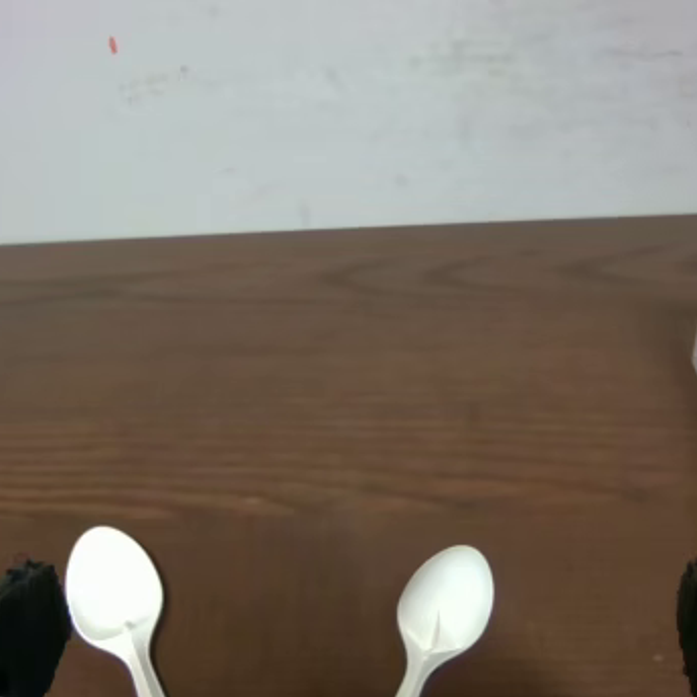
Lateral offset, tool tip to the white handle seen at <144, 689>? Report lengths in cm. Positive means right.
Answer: -8.4
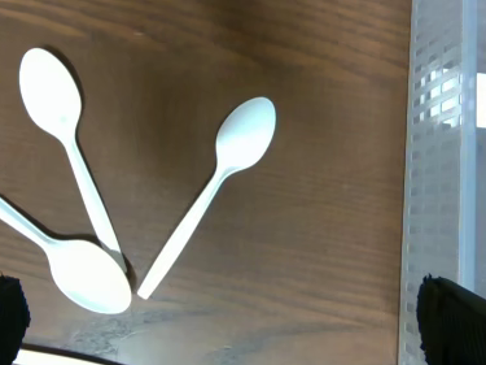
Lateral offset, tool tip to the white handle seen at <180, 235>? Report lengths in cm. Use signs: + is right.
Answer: -2.5
